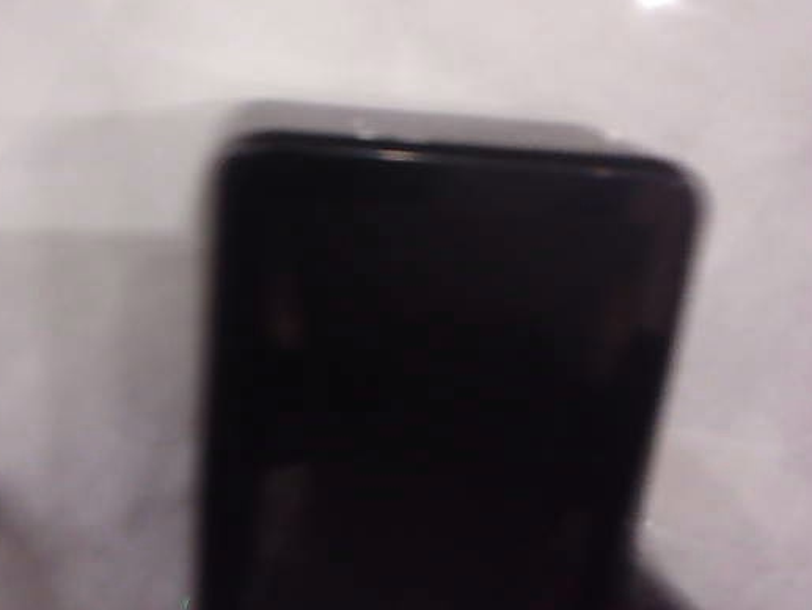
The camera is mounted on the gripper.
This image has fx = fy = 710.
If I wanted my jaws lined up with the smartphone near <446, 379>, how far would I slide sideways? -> Looks like 2.3 cm to the right.
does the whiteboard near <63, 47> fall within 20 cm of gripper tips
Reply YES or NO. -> YES.
